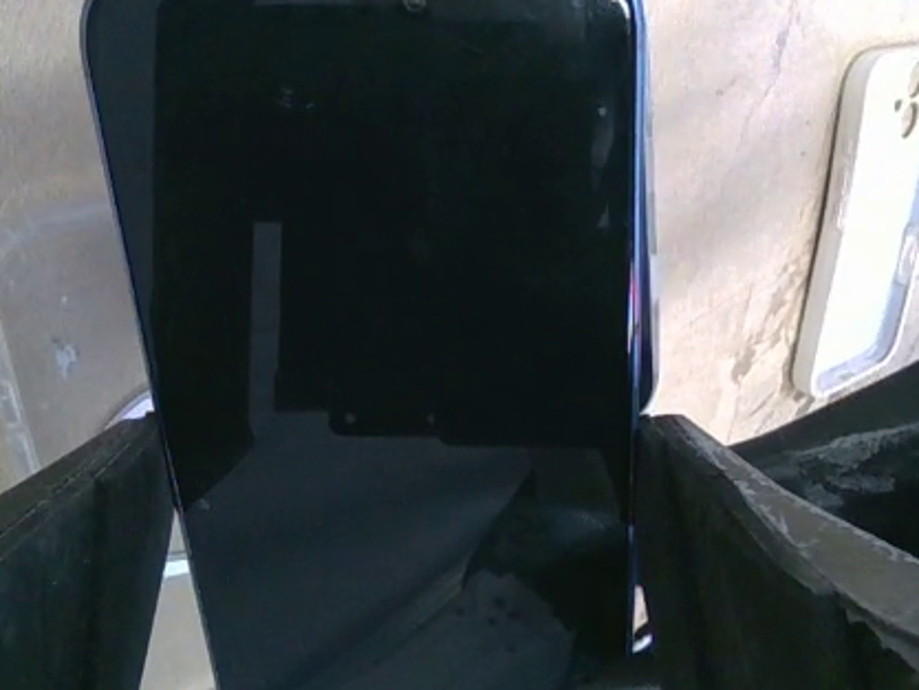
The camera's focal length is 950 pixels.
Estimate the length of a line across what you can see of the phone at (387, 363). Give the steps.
Physical size ≈ 7.3 cm
Edges: (151, 374), (651, 352)
Size in the image = √((651 − 151)² + (374 − 352)²) = 500 px
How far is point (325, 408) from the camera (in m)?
0.141
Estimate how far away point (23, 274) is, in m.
0.188
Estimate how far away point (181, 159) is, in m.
0.127
